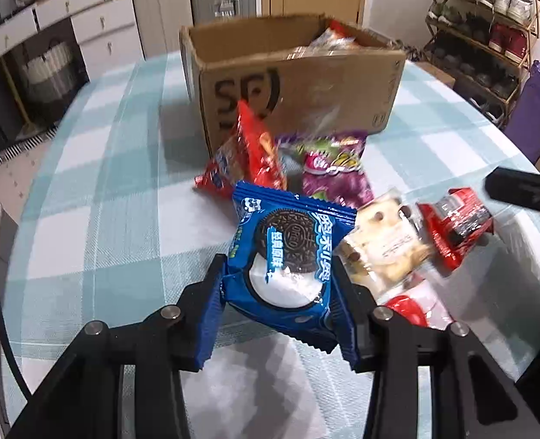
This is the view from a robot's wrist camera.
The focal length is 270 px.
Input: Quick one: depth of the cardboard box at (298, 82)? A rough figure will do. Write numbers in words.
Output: twenty-two centimetres
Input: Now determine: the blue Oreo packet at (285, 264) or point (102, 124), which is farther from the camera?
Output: point (102, 124)
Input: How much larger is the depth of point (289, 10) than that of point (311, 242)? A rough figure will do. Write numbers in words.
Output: one hundred seventy-six centimetres
